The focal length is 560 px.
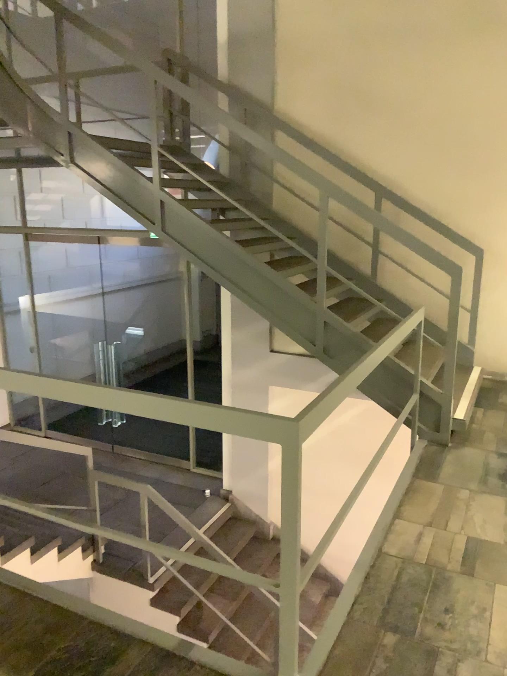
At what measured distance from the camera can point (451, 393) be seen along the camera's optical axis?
403cm

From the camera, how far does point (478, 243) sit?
15.2 ft

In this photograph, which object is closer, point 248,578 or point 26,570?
point 248,578

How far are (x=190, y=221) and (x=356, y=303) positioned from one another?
1446mm

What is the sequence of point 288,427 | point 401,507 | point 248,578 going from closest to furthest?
point 288,427
point 248,578
point 401,507

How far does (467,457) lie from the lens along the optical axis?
11.0 ft

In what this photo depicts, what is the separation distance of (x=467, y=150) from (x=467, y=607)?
12.1 feet

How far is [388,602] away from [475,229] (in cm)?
339

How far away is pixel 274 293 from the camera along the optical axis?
3.94m

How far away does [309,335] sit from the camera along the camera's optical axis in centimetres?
389

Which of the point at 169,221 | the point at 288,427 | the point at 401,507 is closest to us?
the point at 288,427

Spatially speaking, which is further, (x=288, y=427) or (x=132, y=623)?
(x=132, y=623)

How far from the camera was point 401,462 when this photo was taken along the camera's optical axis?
113 inches

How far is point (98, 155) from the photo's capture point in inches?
172

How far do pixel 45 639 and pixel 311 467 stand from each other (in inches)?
47.4

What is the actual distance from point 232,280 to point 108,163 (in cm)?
136

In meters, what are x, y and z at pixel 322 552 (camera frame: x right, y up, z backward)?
(0.25, -0.79, -2.01)

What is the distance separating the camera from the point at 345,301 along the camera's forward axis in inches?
177

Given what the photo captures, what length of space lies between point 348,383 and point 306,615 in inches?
31.1

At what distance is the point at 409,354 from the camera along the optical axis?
3.50 meters

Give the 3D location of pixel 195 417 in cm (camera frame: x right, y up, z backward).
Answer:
(-18, -27, -178)

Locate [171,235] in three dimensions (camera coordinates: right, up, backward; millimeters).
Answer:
(-600, 710, -4164)

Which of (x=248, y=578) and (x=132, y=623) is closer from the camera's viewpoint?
(x=248, y=578)
